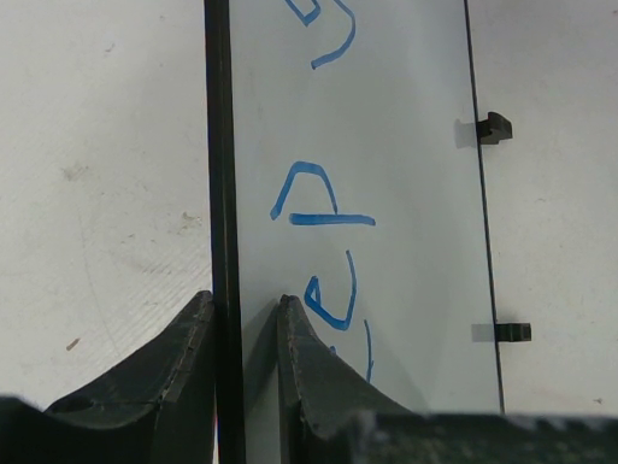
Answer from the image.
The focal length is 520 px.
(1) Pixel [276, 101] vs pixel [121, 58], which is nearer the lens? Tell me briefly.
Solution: Closer: pixel [276, 101]
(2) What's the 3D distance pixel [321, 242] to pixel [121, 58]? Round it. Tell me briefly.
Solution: About 30 centimeters, straight-line.
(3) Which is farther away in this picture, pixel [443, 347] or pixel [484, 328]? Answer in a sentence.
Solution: Pixel [484, 328] lies farther out.
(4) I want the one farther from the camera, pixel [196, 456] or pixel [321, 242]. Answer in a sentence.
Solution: Pixel [321, 242] is farther.
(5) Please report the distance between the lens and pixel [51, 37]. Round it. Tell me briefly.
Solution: Close to 40 centimeters.
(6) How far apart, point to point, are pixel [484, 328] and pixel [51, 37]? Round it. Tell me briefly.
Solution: roughly 39 centimeters
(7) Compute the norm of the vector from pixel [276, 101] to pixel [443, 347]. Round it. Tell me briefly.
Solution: About 18 centimeters apart.
